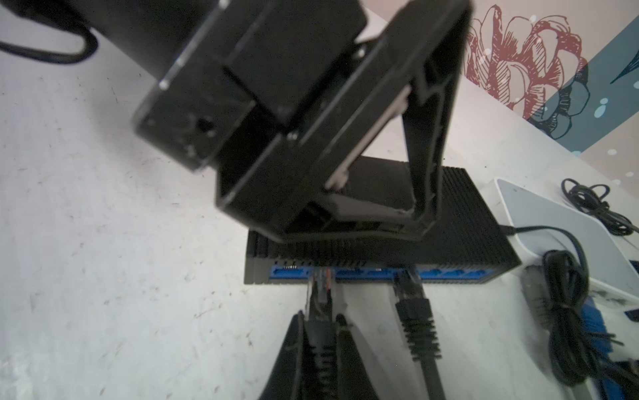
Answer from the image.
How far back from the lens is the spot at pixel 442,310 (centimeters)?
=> About 12.5 cm.
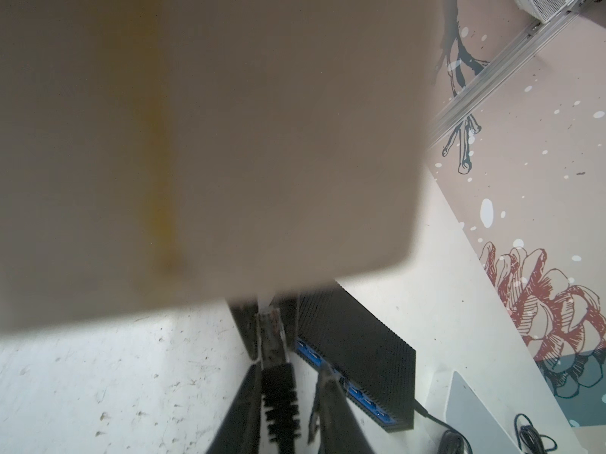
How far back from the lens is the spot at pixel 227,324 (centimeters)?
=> About 19.1 cm.
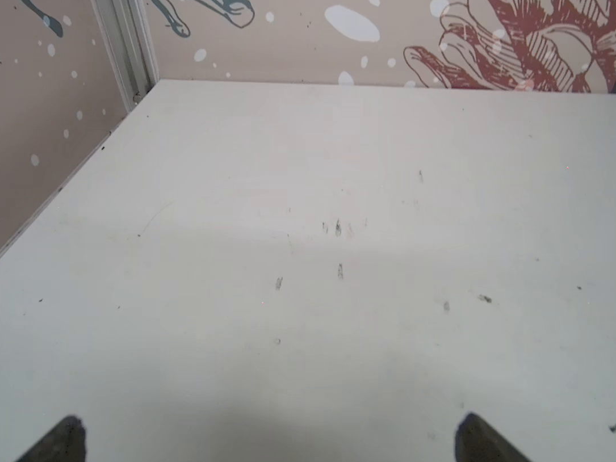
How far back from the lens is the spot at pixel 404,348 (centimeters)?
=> About 21.5 cm.
